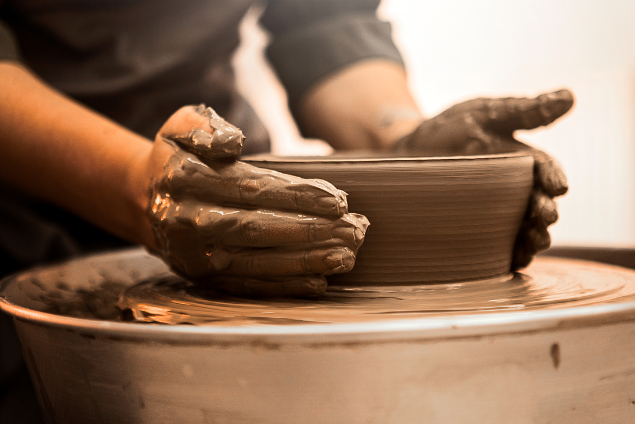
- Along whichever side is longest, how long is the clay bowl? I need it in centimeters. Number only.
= 23.5
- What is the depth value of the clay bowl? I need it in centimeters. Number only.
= 73.8
